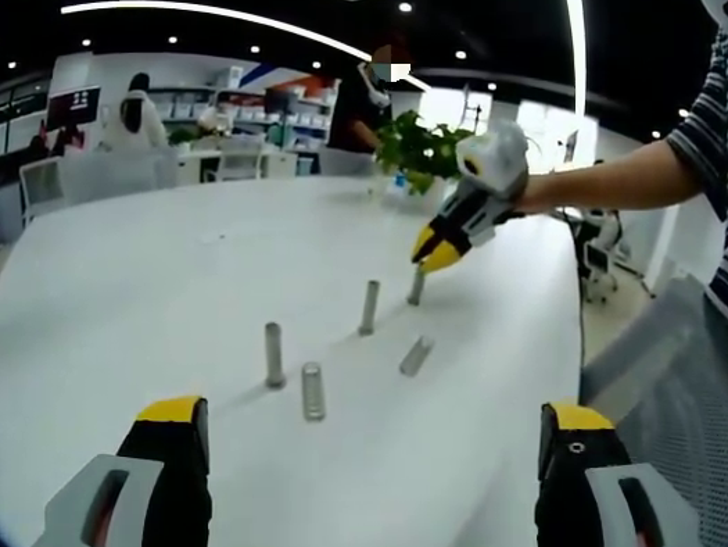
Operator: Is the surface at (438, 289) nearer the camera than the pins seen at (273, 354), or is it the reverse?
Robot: pins seen at (273, 354)
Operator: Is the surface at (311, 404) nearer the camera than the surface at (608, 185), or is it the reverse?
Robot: surface at (311, 404)
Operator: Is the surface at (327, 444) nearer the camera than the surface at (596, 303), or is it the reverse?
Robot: surface at (327, 444)
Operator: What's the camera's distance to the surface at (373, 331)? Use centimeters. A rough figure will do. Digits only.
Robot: 31
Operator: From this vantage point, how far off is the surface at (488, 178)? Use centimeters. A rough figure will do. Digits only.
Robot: 29
